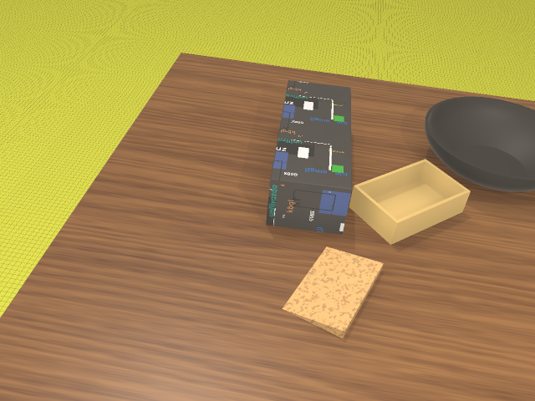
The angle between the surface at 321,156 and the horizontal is 0°.
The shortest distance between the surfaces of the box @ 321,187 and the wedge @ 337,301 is 0.9 inches.
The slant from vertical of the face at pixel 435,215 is 0°.
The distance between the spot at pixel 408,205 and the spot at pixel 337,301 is 7.7 inches.
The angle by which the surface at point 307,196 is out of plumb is 0°.
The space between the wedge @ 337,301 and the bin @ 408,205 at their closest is 1.8 inches.
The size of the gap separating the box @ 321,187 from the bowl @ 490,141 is 4.1 inches.
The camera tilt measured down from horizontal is 39°.
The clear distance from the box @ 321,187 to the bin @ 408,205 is 0.3 inches.
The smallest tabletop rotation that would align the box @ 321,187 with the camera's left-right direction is 84°.
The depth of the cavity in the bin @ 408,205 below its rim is 1.2 inches.
